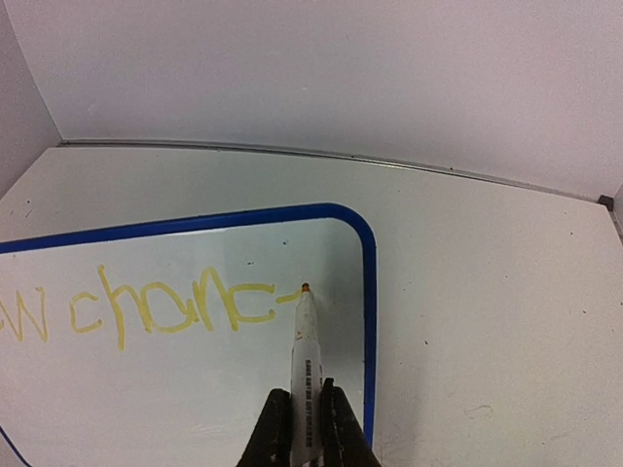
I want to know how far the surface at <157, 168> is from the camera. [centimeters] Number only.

49.4

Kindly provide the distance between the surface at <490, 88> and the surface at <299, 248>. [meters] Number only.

0.378

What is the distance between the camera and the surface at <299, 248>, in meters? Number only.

0.135

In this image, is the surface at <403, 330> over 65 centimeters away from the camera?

nope

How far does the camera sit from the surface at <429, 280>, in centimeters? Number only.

32.7

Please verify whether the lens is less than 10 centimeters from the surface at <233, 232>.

nope

